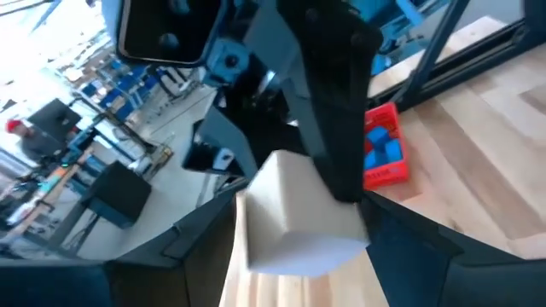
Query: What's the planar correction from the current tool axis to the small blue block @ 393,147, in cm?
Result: right 19.4 / down 9.4
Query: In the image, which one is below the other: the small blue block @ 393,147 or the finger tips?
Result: the finger tips
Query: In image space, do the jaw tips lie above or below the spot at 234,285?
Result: above
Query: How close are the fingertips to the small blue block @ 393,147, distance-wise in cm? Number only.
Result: 41.7
